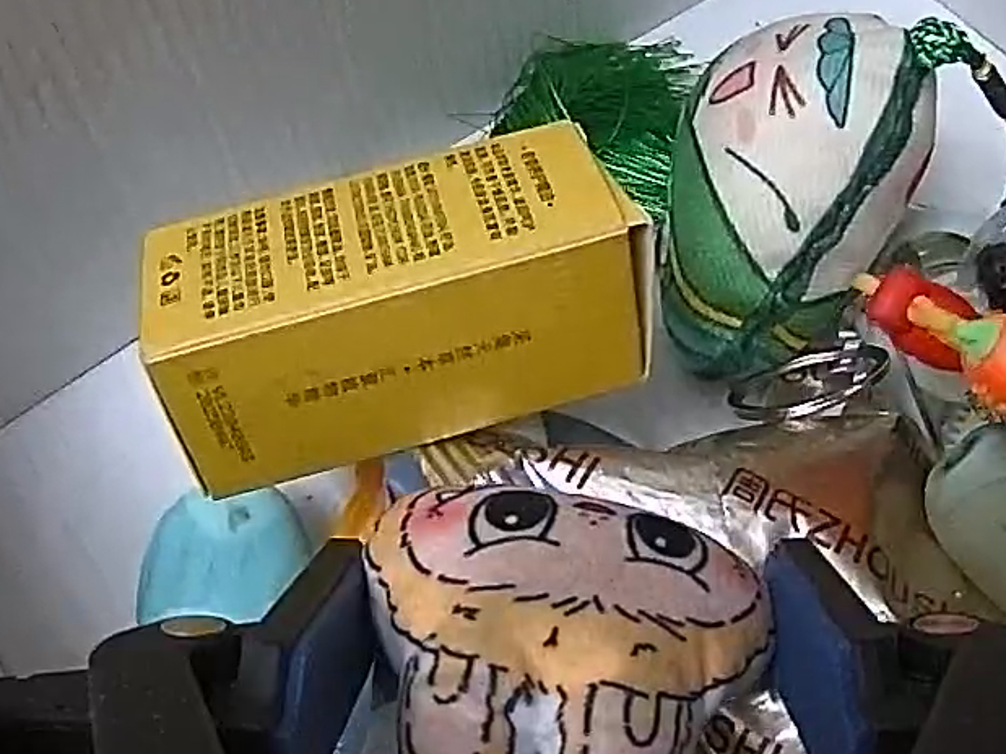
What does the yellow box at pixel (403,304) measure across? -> approx. 4.0 cm
